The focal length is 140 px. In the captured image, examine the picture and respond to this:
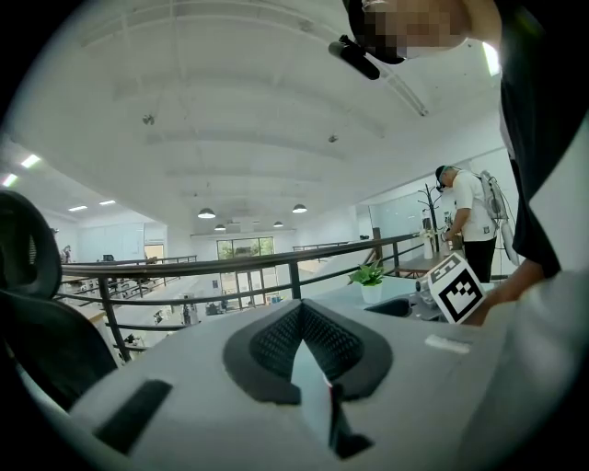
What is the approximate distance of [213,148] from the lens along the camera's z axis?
2.95 meters

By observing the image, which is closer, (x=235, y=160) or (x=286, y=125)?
(x=286, y=125)

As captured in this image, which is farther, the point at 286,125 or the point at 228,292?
the point at 228,292

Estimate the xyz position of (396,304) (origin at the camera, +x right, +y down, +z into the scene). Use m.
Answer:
(0.184, 0.136, 0.214)

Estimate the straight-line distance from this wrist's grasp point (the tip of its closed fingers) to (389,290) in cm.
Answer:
82.6

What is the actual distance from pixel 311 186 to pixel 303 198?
981 millimetres

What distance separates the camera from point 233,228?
5.91 meters

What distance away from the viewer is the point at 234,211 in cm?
581.4

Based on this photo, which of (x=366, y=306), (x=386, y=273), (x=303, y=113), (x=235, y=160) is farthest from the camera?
(x=235, y=160)

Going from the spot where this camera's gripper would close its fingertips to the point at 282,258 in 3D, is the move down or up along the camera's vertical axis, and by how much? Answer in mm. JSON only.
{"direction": "down", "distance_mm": 121}

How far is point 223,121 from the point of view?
7.477ft

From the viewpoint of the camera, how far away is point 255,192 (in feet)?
18.23

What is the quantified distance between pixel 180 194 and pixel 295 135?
468.4cm

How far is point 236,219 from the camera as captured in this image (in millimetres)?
5739

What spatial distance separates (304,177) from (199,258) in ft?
19.05

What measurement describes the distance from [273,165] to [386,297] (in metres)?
4.58

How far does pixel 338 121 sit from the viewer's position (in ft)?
8.54

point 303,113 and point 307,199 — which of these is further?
point 307,199

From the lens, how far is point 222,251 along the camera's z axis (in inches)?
226.09

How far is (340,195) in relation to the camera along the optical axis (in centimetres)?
472.1

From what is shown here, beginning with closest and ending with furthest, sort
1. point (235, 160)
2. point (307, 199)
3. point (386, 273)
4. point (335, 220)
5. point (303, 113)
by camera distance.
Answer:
point (386, 273)
point (303, 113)
point (235, 160)
point (335, 220)
point (307, 199)

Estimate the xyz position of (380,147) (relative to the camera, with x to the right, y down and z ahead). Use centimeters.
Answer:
(218.2, -226.4, 305.7)

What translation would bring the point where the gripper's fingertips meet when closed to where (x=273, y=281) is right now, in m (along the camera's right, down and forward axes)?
(-1.488, 2.908, 7.793)

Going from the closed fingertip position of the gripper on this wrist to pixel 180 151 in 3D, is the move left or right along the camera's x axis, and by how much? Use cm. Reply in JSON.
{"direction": "left", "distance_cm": 304.6}

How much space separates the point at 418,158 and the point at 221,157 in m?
4.97

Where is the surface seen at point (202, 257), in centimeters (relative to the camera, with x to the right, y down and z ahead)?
(-438.5, 114.3, 557.6)

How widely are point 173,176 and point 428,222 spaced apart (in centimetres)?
710.1
